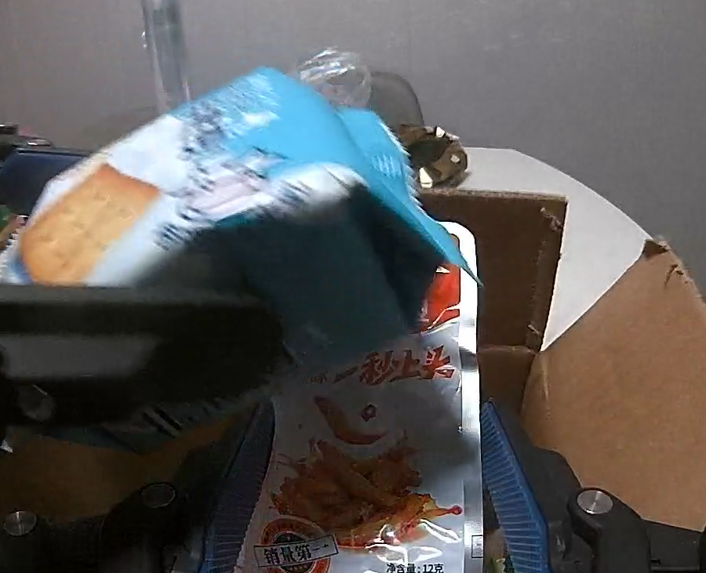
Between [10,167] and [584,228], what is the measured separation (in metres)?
0.521

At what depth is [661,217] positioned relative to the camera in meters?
1.238

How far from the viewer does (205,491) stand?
8.0 centimetres

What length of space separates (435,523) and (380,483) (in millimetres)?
17

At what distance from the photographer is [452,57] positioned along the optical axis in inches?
40.30

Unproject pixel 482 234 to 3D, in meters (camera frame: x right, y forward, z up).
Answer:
(0.044, 0.160, 0.018)

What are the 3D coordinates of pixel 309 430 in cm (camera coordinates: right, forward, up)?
(-1.1, 12.1, -3.7)

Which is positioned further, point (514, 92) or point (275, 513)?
point (514, 92)

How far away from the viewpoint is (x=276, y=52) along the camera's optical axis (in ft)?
3.328

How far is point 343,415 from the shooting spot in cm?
12.2

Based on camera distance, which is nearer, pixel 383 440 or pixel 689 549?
pixel 689 549

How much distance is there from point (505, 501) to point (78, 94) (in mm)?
1371

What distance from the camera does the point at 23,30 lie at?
95.3cm

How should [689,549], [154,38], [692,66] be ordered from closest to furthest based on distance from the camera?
[689,549] < [154,38] < [692,66]

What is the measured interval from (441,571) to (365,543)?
0.76 inches

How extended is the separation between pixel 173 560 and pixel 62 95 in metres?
1.391

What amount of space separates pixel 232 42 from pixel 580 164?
36.76 inches

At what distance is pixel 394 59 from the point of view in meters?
1.028

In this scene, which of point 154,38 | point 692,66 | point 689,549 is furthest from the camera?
point 692,66

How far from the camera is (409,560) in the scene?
0.099 meters

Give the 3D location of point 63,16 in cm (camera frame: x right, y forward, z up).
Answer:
(-75.8, 94.3, 69.7)

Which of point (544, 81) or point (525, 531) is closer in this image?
point (525, 531)

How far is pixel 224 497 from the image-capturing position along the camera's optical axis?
0.080m
